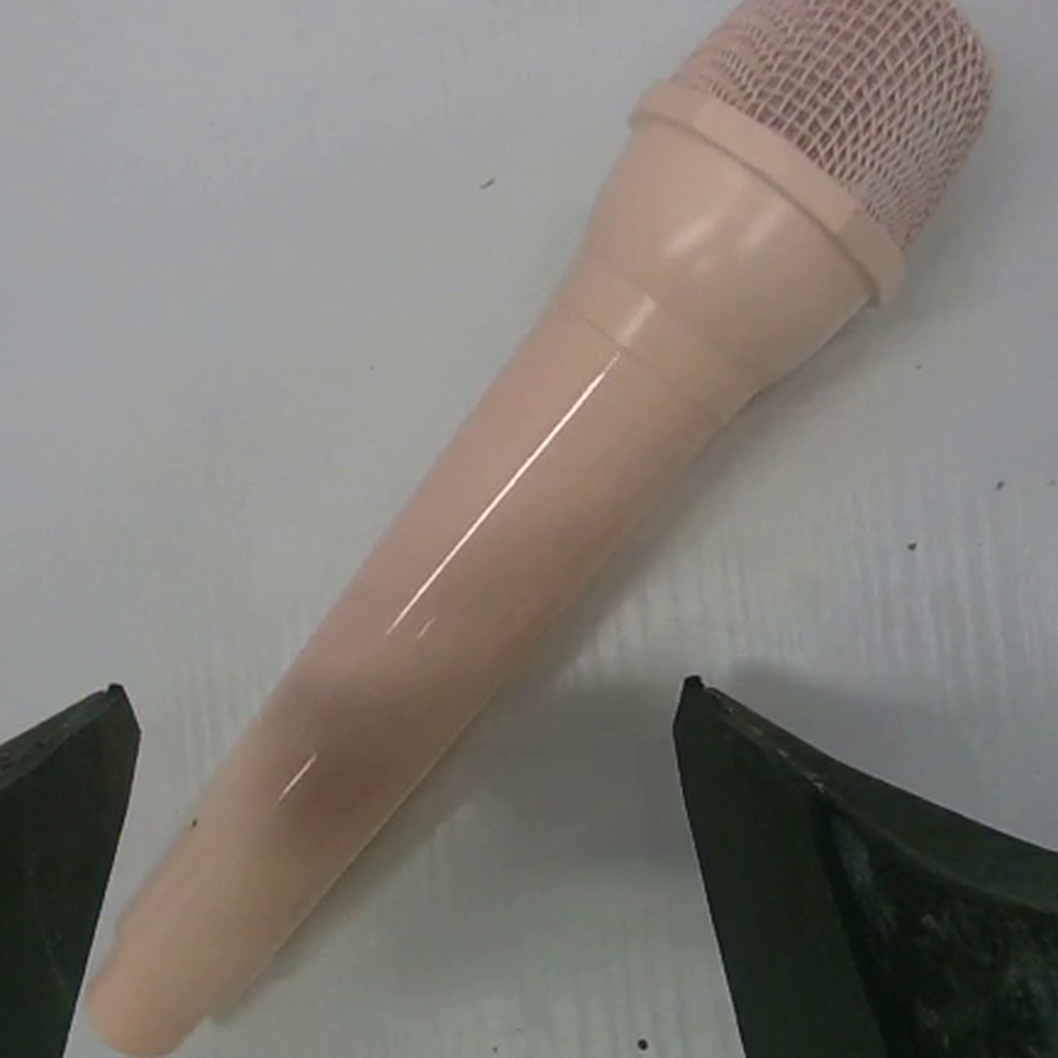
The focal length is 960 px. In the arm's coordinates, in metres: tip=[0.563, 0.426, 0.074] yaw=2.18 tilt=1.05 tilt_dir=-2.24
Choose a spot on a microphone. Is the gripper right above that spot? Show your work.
Microphone: at (773, 184)
Going straight down, the gripper lands at: (463, 713)
Error right in the picture ≈ 0.058 m
Error up in the picture ≈ 0.071 m
Picture right, in the arm's axes = (cos(yaw), sin(yaw)) = (cos(2.18), sin(2.18)) = (-0.572, 0.820)
Picture up, in the arm's axes = (-sin(yaw), cos(yaw)) = (-0.820, -0.572)
Move = error right * picture right + error up * picture up = 0.058 * (-0.572, 0.820) + 0.071 * (-0.820, -0.572) = (-0.091, 0.007) m
Goal = tip + move = (0.563, 0.426) + (-0.091, 0.007) = (0.472, 0.433) m
Distance to move = sqrt((-0.091)^2 + 0.007^2) = 0.091 m
Lined up (within 0.02 m)? 0.091 >= 0.02, so no
